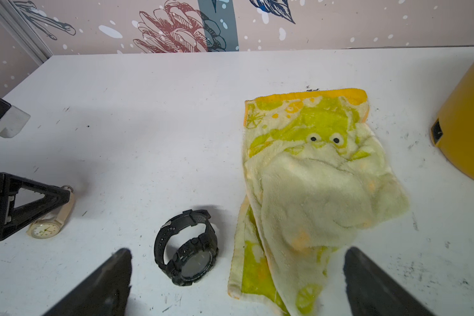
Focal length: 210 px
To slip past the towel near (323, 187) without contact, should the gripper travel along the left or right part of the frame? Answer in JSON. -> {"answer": "left"}
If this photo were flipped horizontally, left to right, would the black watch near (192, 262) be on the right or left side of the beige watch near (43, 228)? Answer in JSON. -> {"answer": "left"}
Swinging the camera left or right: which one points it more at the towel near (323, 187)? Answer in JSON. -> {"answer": "right"}
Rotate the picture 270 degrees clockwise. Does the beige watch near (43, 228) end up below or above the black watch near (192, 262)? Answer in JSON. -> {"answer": "below"}
